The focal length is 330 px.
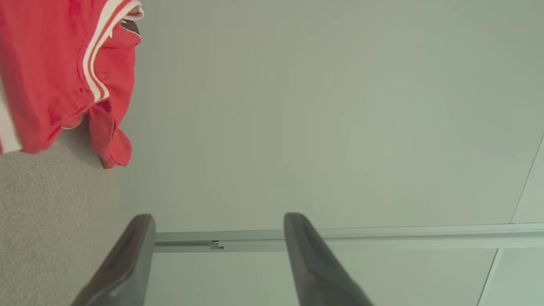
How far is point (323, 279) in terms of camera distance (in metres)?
0.080

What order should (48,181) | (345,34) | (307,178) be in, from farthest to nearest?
(307,178) > (345,34) > (48,181)

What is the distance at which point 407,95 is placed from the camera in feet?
1.723

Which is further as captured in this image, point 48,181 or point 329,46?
point 329,46

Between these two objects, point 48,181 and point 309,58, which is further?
point 309,58

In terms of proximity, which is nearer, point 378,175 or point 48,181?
point 48,181

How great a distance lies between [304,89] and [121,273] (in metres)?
0.476

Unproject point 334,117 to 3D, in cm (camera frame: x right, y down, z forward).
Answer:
(9.3, -5.3, 53.4)

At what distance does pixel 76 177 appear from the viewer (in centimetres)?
25.6

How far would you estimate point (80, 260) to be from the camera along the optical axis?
253mm

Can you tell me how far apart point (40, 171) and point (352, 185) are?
0.472m

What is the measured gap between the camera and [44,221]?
205 millimetres

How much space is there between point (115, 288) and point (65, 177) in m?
0.210

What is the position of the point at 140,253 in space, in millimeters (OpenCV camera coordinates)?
(-35, 27, 84)

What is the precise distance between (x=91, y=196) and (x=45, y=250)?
3.45 inches

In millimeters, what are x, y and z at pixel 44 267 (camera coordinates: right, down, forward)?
(-154, 77, 201)

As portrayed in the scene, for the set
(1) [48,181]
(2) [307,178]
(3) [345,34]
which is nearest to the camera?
(1) [48,181]

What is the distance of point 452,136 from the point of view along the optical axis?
1.864 ft

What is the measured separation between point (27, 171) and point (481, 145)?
634mm

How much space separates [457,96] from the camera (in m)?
0.545

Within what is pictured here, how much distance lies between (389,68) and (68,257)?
46.7 centimetres

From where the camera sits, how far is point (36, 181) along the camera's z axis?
198 mm

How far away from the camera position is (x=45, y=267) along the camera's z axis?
0.665 feet
